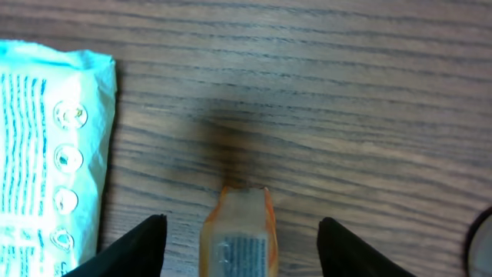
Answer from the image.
* **the packet @ [57, 84] horizontal side vs hand:** left
* **the packet @ [57, 84] offset from the jaw tips along pointing direction (centimetres):** 3.0
* **the packet @ [57, 84] vertical offset from gripper line, end-effector frame (centimetres):** up by 4.8
